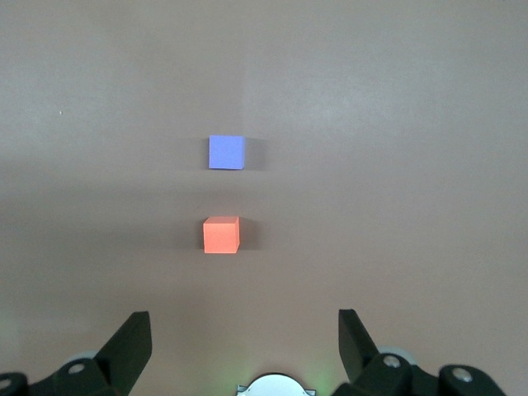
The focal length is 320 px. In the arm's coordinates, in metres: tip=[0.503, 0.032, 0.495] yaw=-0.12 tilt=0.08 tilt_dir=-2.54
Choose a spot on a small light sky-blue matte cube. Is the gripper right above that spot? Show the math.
Small light sky-blue matte cube: pixel (226, 148)
Where the gripper would land: (273, 186)
Offset right in the picture ≈ -0.084 m
Offset up in the picture ≈ 0.079 m
Picture right, in the arm's axes = (cos(yaw), sin(yaw)) = (cos(-0.12), sin(-0.12)) = (0.993, -0.120)
Picture up, in the arm's axes = (-sin(yaw), cos(yaw)) = (0.120, 0.993)
Move = offset right · picture right + offset up · picture up = -0.084 · (0.993, -0.120) + 0.079 · (0.120, 0.993) = (-0.074, 0.089) m
New position = tip + move = (0.503, 0.032) + (-0.074, 0.089) = (0.429, 0.121) m
Length of the move = √((-0.074)² + 0.089²) = 0.116 m
Lined up (within 0.02 m)? 0.116 ≥ 0.02, so no
